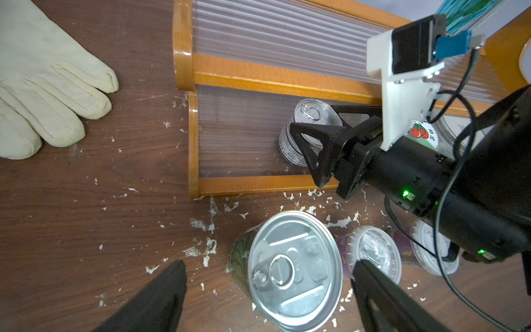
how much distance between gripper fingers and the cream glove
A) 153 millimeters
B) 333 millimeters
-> B
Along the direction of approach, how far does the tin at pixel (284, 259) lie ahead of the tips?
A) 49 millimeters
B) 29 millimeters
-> B
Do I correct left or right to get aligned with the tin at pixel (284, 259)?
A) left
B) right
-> B
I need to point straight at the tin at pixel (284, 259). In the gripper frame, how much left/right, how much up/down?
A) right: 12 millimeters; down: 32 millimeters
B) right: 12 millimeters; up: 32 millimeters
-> A
